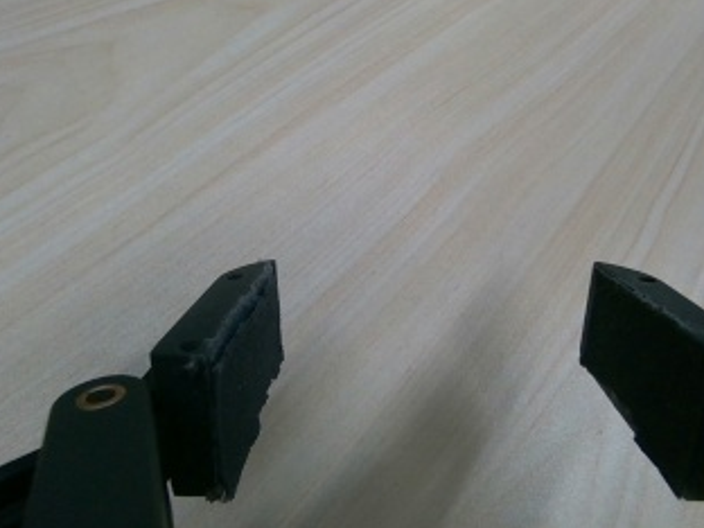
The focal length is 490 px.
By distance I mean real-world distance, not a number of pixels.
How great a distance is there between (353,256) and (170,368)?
0.08 metres

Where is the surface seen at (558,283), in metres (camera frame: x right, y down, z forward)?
(0.063, 0.006, 0.146)

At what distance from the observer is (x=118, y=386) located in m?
0.07

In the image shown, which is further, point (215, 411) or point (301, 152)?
point (301, 152)

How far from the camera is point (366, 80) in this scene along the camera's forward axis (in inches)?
6.91

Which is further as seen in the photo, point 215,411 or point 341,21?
point 341,21

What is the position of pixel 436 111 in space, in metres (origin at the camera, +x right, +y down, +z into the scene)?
(0.030, -0.055, 0.173)

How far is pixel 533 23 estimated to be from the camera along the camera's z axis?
0.684 ft

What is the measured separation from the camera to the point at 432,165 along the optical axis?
0.528 feet

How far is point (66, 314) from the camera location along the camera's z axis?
0.12 metres

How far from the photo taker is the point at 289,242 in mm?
140

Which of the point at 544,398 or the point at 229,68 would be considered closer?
the point at 544,398

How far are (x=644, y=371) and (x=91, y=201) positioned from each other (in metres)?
0.14

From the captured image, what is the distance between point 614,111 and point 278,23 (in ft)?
0.44

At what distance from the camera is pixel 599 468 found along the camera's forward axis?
4.72 inches

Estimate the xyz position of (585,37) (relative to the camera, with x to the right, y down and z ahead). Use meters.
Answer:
(0.104, -0.101, 0.210)

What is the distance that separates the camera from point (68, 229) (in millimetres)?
133

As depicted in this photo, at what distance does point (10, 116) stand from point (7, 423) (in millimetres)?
88

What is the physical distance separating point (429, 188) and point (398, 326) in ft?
0.16

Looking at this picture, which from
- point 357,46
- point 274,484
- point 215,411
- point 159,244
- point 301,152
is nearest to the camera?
point 215,411

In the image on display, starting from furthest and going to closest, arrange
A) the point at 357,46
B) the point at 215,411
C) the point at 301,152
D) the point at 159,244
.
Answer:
the point at 357,46 > the point at 301,152 > the point at 159,244 > the point at 215,411

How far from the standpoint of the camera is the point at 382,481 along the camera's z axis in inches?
4.44
